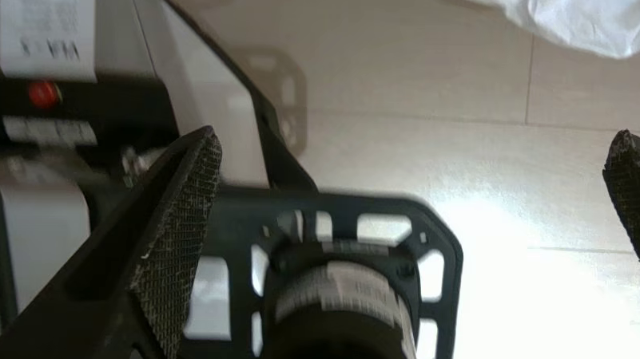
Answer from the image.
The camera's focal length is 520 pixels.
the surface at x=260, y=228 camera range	33.7 cm
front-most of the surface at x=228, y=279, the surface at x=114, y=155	the surface at x=228, y=279
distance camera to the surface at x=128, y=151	60.8 cm
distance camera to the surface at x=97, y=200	33.4 cm
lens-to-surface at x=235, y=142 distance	61.9 cm
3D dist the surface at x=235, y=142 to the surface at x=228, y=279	29.1 cm
